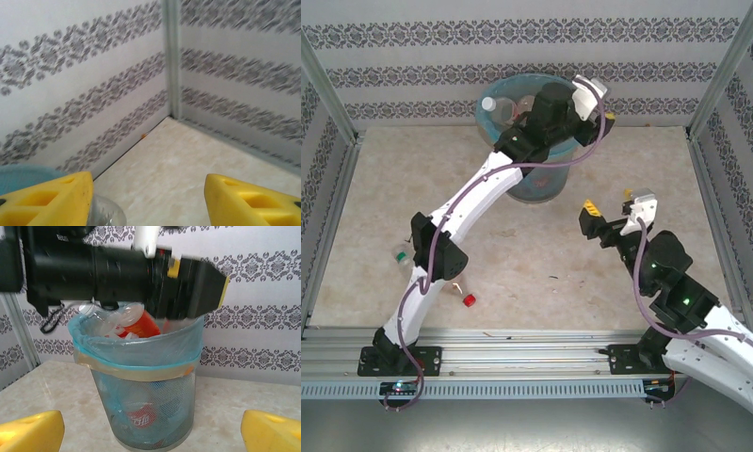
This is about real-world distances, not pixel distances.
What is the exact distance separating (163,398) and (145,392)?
1.68 inches

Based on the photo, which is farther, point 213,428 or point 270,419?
point 213,428

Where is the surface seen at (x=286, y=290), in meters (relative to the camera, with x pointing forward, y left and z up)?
(0.516, -0.352, 0.125)

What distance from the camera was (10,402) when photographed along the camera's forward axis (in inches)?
25.82

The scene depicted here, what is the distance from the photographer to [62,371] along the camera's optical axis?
80.2cm

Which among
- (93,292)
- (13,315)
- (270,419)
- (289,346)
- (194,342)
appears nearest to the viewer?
(270,419)

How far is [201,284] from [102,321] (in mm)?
298

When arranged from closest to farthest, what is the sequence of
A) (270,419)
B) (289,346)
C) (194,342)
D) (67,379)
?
(270,419) < (194,342) < (289,346) < (67,379)

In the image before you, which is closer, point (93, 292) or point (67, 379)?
point (93, 292)

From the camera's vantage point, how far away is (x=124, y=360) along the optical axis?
0.31 meters

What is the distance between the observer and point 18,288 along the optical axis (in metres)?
0.15

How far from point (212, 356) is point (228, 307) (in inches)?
6.56

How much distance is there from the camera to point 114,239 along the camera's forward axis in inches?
23.73

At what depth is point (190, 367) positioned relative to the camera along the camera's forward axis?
1.194 feet

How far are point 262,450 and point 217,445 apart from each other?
16.53 inches

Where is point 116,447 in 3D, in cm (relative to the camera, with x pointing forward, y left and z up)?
(45.9, 7.9, -25.1)

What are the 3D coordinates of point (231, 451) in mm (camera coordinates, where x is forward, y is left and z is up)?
(420, -175, -240)

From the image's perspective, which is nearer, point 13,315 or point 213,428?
point 213,428

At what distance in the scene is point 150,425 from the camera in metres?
0.39

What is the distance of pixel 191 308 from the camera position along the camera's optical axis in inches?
8.24

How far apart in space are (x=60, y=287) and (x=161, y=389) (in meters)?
0.25

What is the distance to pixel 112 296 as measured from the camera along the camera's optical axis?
0.652ft
